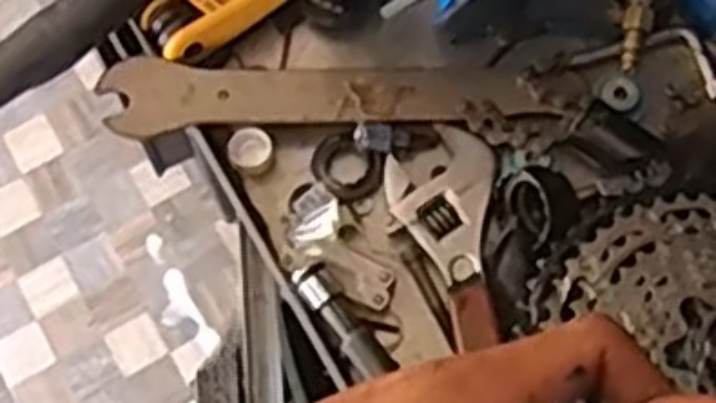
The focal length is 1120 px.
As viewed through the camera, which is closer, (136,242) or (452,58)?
(452,58)

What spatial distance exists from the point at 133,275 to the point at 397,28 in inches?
36.84

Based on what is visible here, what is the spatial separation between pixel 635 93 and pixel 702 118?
40 millimetres

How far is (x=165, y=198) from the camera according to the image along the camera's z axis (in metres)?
1.529

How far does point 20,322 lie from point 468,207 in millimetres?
1051

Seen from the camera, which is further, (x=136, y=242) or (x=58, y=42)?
(x=136, y=242)

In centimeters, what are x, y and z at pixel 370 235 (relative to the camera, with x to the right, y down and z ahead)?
(0.7, 1.8, 61.3)

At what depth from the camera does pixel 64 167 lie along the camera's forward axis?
1.572 meters

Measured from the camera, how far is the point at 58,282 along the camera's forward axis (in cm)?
151.3

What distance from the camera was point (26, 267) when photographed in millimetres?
1532

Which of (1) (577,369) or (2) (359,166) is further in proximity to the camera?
(2) (359,166)

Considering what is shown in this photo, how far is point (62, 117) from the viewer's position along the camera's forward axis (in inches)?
62.35

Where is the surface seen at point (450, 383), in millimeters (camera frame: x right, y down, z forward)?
(22, 42, 259)

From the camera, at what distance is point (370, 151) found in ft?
2.036

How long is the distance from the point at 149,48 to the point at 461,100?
0.578ft

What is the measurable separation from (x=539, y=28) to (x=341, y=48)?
115 mm

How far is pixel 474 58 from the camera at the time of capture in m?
0.639

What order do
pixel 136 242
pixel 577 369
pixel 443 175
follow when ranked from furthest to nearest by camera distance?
pixel 136 242, pixel 443 175, pixel 577 369

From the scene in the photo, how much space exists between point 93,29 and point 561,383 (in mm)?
433

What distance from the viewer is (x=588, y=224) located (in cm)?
58.0

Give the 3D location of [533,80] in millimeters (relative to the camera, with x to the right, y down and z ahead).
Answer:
(97, -67, 616)

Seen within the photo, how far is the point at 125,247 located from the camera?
1.521 metres

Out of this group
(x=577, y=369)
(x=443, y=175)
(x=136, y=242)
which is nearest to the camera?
(x=577, y=369)
